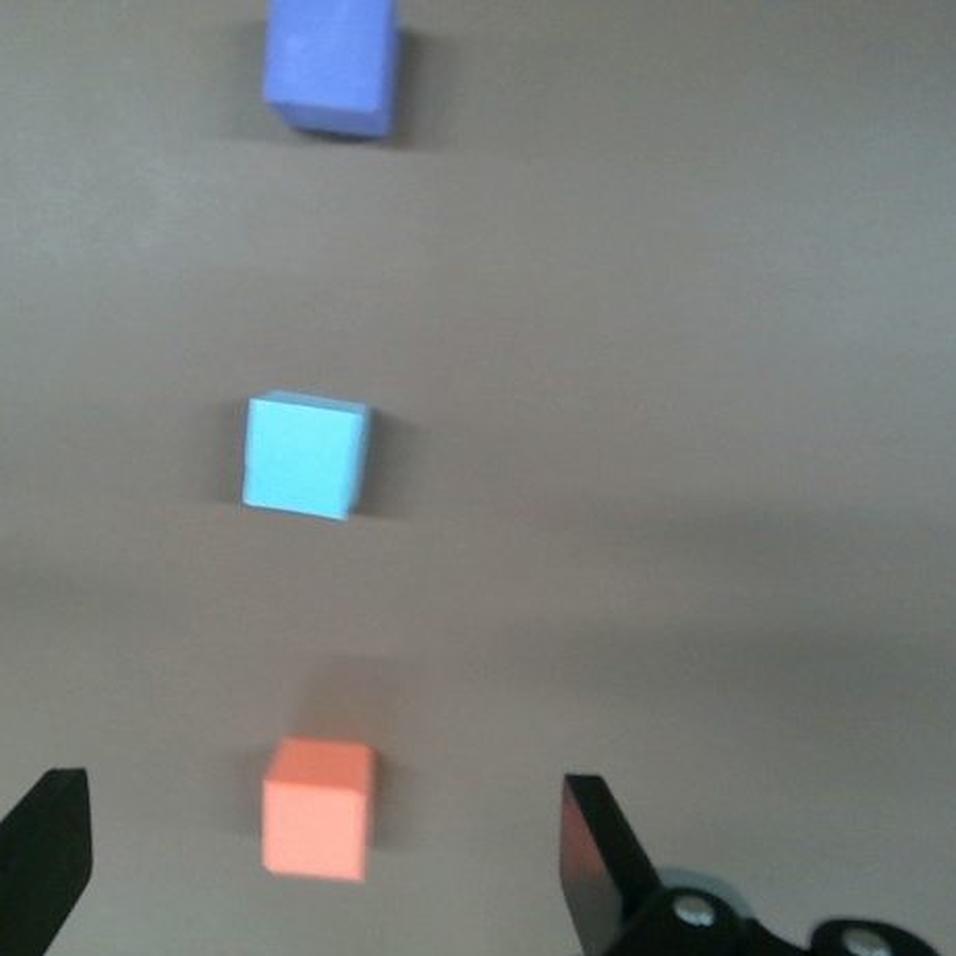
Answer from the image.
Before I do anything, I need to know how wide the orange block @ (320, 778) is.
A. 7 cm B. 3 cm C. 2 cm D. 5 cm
A.
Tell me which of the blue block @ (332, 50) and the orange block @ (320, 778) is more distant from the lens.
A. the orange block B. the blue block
A.
